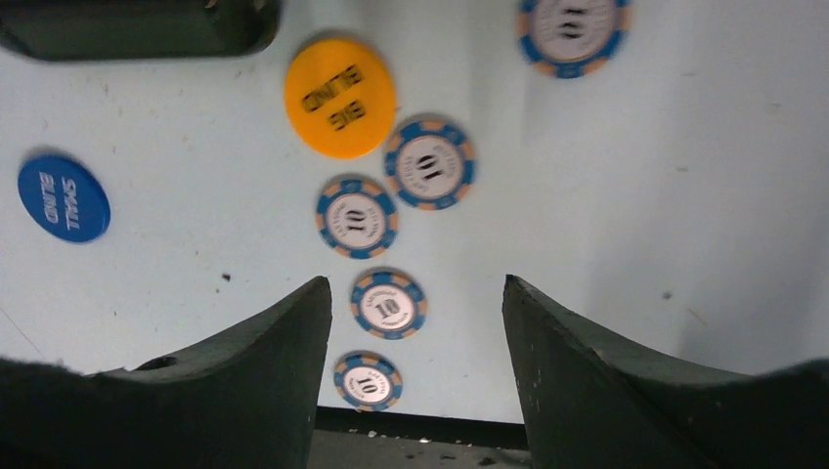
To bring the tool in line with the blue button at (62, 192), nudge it left.
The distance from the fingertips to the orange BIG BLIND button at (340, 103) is 3.3 inches.
